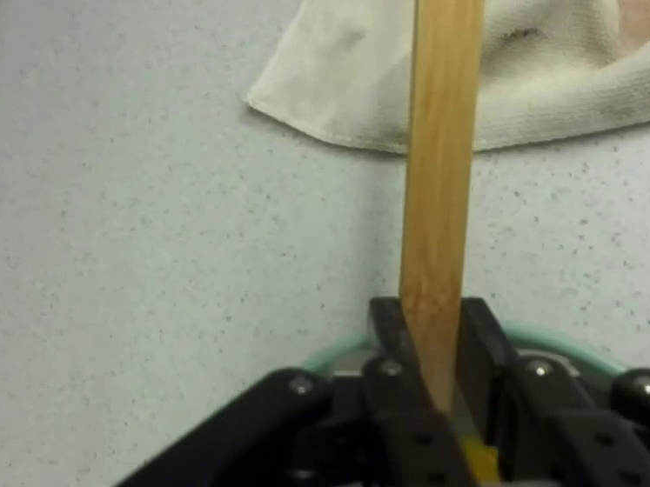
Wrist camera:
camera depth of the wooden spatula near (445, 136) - 15.8 centimetres
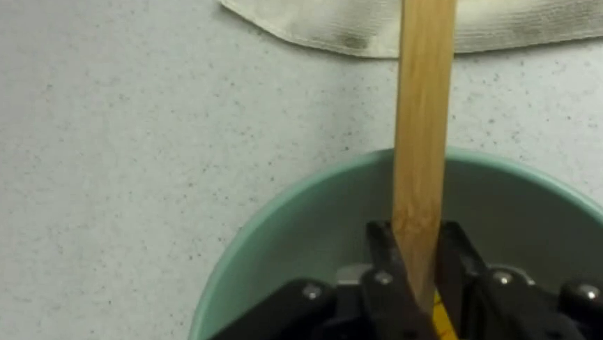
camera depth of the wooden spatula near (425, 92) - 15.4 centimetres
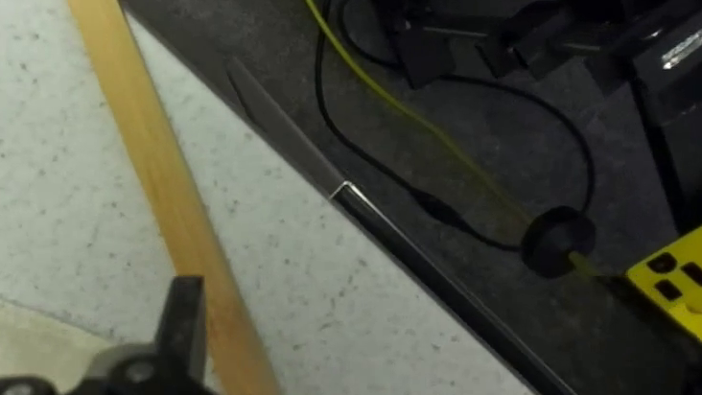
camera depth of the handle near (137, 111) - 20.5 centimetres
